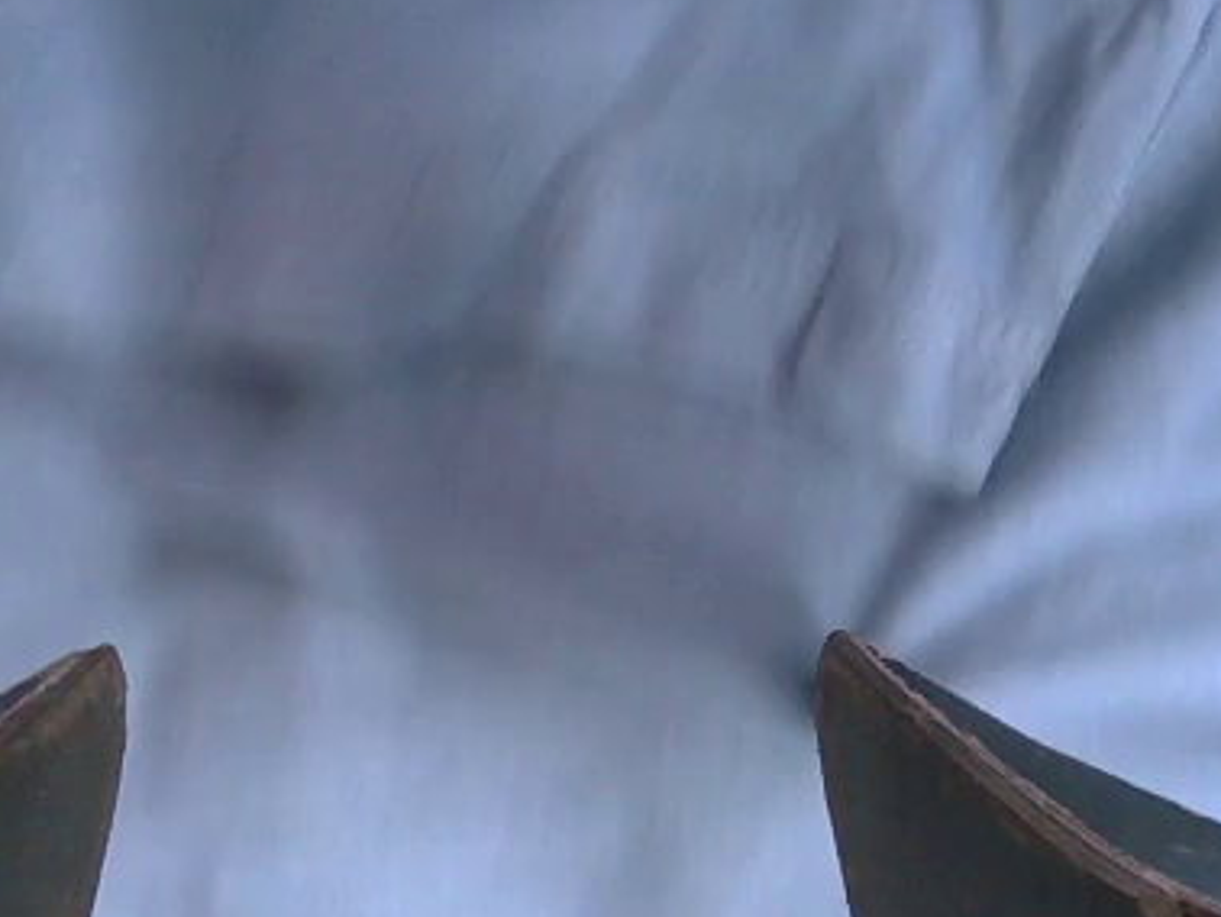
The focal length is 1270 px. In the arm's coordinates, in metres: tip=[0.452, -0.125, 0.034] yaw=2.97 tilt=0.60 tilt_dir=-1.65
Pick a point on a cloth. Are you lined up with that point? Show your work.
Cloth: pixel (444, 243)
Going straight down, the gripper lands at: (475, 628)
Gap right in the picture ≈ -0.003 m
Gap up in the picture ≈ 0.049 m
Picture right, in the arm's axes = (cos(yaw), sin(yaw)) = (cos(2.97), sin(2.97)) = (-0.985, 0.171)
Picture up, in the arm's axes = (-sin(yaw), cos(yaw)) = (-0.171, -0.985)
Move = gap right × picture right + gap up × picture up = -0.003 × (-0.985, 0.171) + 0.049 × (-0.171, -0.985) = (-0.005, -0.049) m
Target = tip + move = (0.452, -0.125) + (-0.005, -0.049) = (0.447, -0.174) m
Distance to move = √((-0.005)² + (-0.049)²) = 0.049 m
Lined up (within 0.02 m)? 0.049 ≥ 0.02, so no
